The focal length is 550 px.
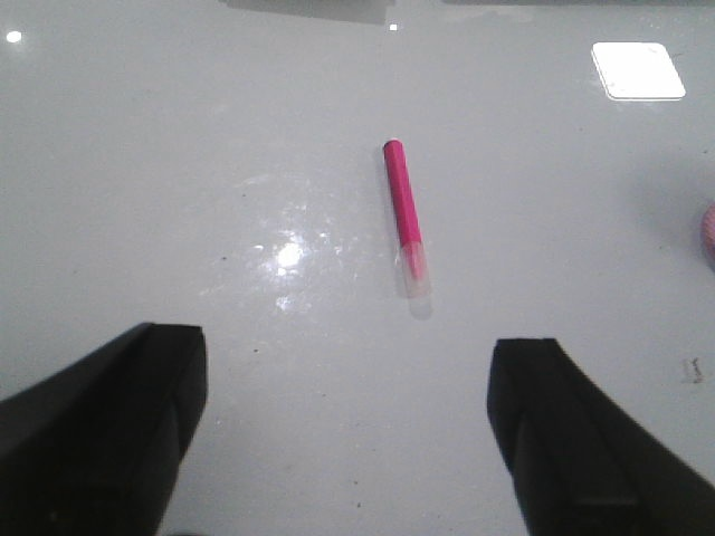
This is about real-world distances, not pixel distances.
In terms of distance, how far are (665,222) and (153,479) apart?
41.9cm

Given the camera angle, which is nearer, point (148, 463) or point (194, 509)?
point (148, 463)

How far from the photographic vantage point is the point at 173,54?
486mm

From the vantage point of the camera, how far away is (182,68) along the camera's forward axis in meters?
0.477

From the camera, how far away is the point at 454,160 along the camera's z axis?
17.04 inches

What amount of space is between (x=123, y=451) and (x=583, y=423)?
0.220 ft

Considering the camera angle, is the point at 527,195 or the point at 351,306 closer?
the point at 351,306

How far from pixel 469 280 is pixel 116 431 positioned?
1.039 feet

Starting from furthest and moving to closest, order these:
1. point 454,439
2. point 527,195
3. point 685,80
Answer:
point 685,80
point 527,195
point 454,439

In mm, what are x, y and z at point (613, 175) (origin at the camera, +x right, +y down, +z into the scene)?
(199, -53, 430)

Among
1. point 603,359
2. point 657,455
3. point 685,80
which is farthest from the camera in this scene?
point 685,80

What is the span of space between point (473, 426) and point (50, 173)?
0.348 m

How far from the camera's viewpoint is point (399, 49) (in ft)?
1.641

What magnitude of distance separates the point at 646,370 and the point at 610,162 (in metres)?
0.171

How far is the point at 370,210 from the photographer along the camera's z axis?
404 mm

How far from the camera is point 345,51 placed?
49.6 cm

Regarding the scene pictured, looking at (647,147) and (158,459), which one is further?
(647,147)

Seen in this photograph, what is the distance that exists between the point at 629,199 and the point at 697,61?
0.190 metres

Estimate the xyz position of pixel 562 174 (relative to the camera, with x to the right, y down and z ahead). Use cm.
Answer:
(15.9, -5.3, 42.9)

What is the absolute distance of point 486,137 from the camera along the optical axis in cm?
44.6

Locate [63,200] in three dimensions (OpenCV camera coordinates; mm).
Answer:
(-213, -31, 399)

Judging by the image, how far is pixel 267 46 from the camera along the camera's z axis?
49.6cm

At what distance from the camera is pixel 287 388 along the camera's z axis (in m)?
0.332
